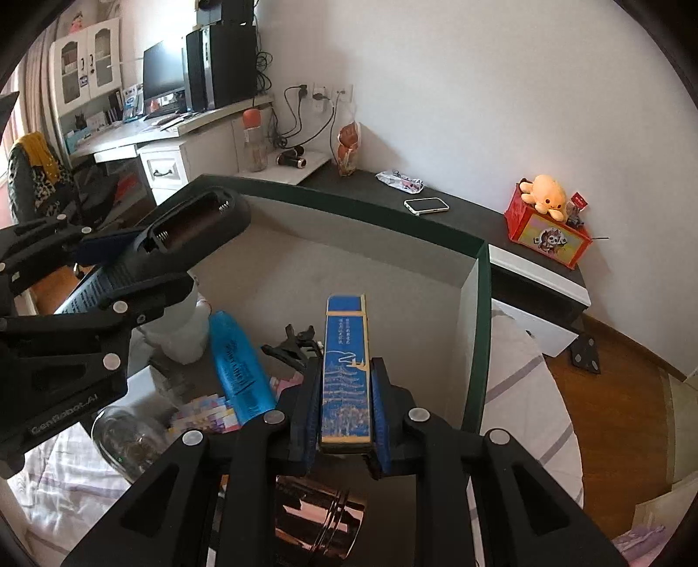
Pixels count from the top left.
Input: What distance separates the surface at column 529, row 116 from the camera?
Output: Roughly 61.9 cm
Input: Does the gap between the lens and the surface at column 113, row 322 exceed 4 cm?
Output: Yes
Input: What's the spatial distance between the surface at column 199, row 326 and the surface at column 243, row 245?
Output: Roughly 11.1 cm
